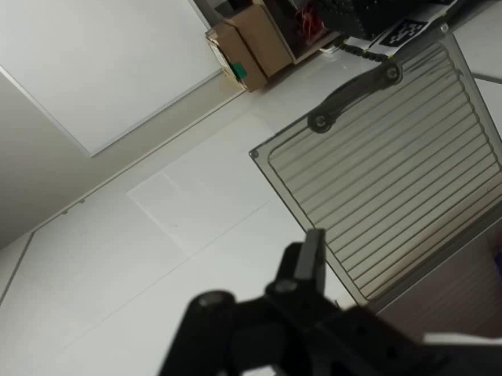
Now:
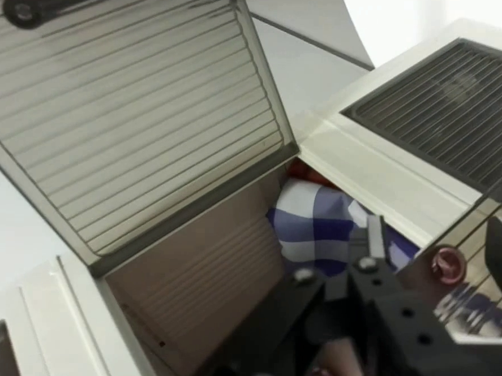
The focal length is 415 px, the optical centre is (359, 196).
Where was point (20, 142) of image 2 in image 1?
[317, 215]
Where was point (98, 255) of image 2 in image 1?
[367, 300]
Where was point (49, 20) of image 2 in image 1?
[334, 123]
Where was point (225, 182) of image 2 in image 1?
[460, 233]
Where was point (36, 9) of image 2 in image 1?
[327, 118]
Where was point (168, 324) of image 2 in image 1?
hidden
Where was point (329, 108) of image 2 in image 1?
out of view
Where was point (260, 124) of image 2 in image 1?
[488, 176]
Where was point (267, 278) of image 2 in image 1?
[494, 321]
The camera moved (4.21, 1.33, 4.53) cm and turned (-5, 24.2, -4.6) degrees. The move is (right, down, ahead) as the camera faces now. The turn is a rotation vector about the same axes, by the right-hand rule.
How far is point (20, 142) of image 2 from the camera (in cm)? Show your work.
Same point in image 1: (317, 215)
Lens distortion: small
With the camera's turn undone = (317, 215) rotated by (5, -24.2, 4.6) degrees = (120, 167)
Disparity in x = 120 - 20 = 100 px
Pixels from centre = 120 - 359 = -239 px
Depth = (focal length × move right - pixels from centre × move ahead) / disparity = (415 × 4.21 - (-239) × 4.53) / 100 = (1747.15 - (-1082.67)) / 100 = 2829.82 / 100 = 28.3 cm
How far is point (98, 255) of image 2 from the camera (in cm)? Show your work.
Same point in image 1: (367, 300)
Lens distortion: small
With the camera's turn undone = (367, 300) rotated by (5, -24.2, 4.6) degrees = (176, 262)
Disparity in x = 176 - 98 = 78 px
Pixels from centre = 176 - 359 = -183 px
Depth = (focal length × move right - pixels from centre × move ahead) / disparity = (415 × 4.21 - (-183) × 4.53) / 78 = (1747.15 - (-828.99)) / 78 = 2576.14 / 78 = 33.0 cm
